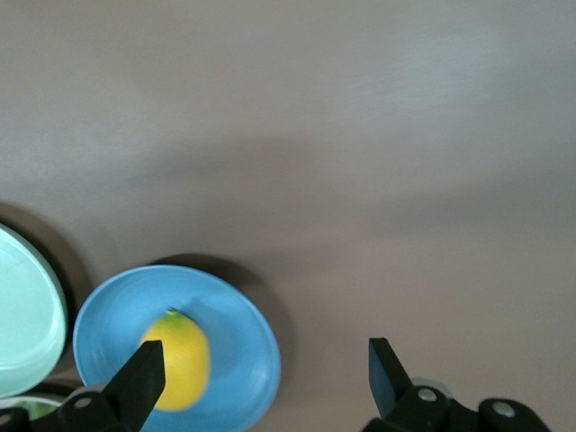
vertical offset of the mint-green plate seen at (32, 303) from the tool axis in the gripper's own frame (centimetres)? Down: 4.4 centimetres.
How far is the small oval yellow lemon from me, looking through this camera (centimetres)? 29.9 centimetres.
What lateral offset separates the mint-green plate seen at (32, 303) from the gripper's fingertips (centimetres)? Left: 23.7 centimetres.
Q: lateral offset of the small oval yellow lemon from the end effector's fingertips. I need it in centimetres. Left: 7.9 centimetres.
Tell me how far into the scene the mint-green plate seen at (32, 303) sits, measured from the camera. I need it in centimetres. 33.5 centimetres.
